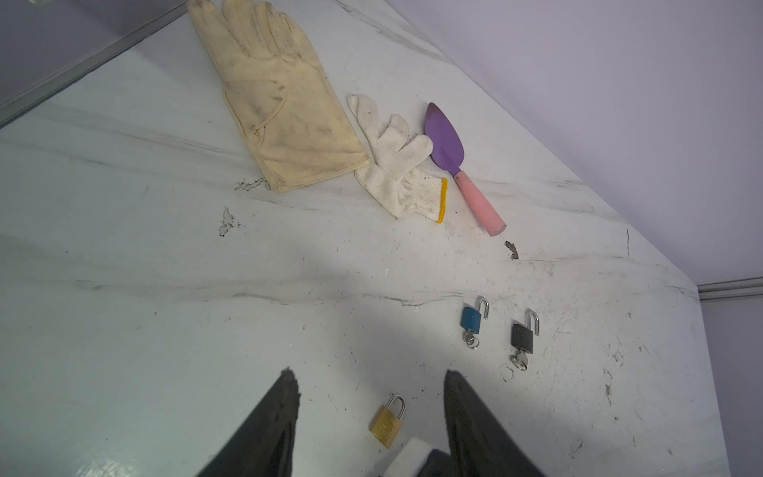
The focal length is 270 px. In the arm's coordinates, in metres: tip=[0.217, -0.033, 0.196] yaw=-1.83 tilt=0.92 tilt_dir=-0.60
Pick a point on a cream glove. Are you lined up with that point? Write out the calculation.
Cream glove: pixel (303, 143)
Where the gripper would land, going straight down: (290, 366)
Offset right in the picture ~ -0.012 m (measured parallel to the ground, though from here the point appears right of the landing spot)
Offset up in the picture ~ 0.228 m
Picture right, in the arm's axes = (cos(yaw), sin(yaw)) = (cos(-1.83), sin(-1.83)) = (-0.256, -0.967)
Picture up, in the arm's axes = (-sin(yaw), cos(yaw)) = (0.967, -0.256)
Move = offset right * picture right + offset up * picture up = -0.012 * (-0.256, -0.967) + 0.228 * (0.967, -0.256) = (0.224, -0.047) m
Target = tip + move = (0.217, -0.033) + (0.224, -0.047) = (0.441, -0.080) m
Distance to move = sqrt(0.224**2 + (-0.047)**2) = 0.229 m
Lined up (within 0.02 m)? 0.229 >= 0.02, so no
